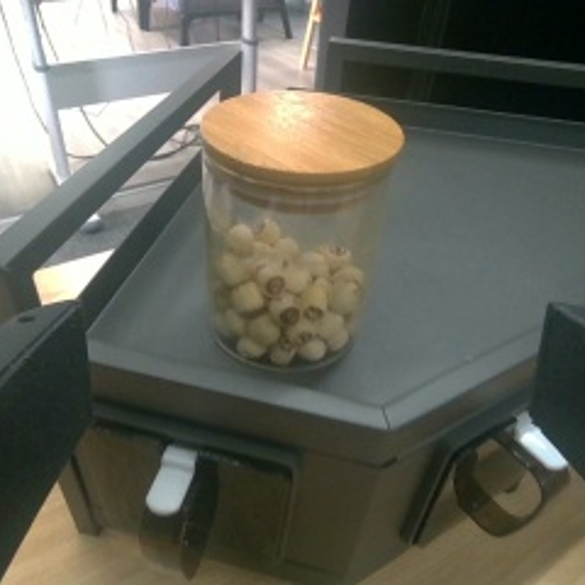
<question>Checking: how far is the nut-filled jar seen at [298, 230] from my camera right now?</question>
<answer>6.1 inches.</answer>
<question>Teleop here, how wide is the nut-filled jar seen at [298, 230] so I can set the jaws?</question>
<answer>2.1 inches.</answer>
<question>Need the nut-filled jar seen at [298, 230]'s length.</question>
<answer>3.7 inches.</answer>
